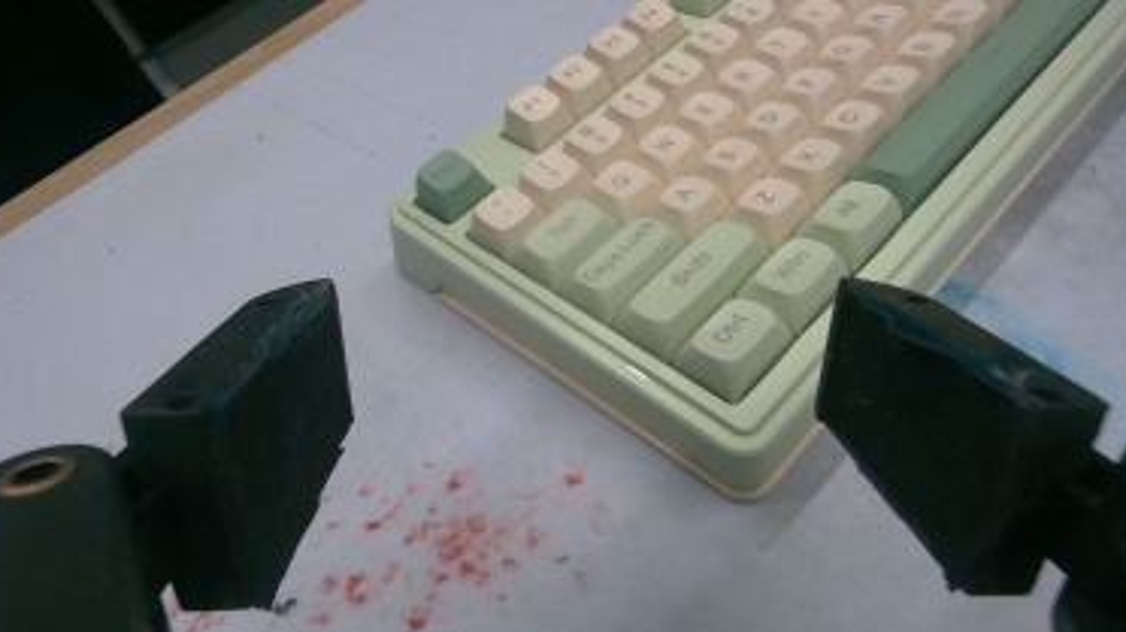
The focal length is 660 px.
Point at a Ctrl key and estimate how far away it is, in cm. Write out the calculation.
Location: (740, 340)
Opposite edges: (700, 382), (771, 312)
Apparent size = sqrt((771 - 700)**2 + (382 - 312)**2) = 100 px
Actual size ~ 2.2 cm
Distance = focal length * actual size / apparent size = 660 * 2.2 / 100 = 14.5 cm
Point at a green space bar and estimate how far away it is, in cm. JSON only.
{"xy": [945, 125], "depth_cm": 17.0}
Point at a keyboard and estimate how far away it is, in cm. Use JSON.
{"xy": [767, 146], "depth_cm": 18.2}
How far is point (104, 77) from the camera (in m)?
1.37
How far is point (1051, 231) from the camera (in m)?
0.17
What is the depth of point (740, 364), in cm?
14.2
